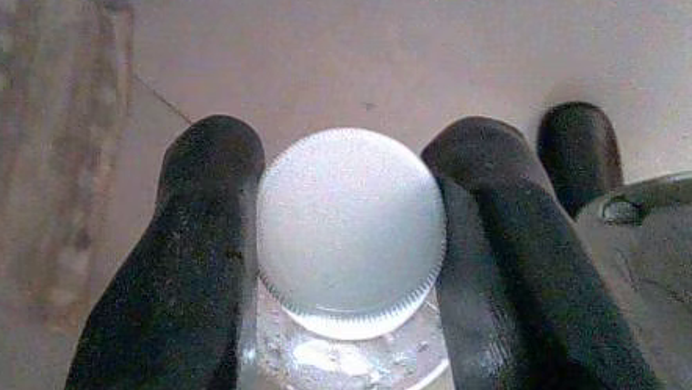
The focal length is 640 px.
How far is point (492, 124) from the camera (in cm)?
10.9
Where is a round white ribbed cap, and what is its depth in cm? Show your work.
Position in the image: (351, 231)
Endpoints: (350, 129), (350, 339)
Span in the image = 339 - 129 = 210 px
Actual span ≈ 3.0 cm
Distance from the camera = focal length × actual span / span in the image = 640 × 3.0 / 210 = 9.1 cm
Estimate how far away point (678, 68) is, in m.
0.572
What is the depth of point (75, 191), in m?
0.759
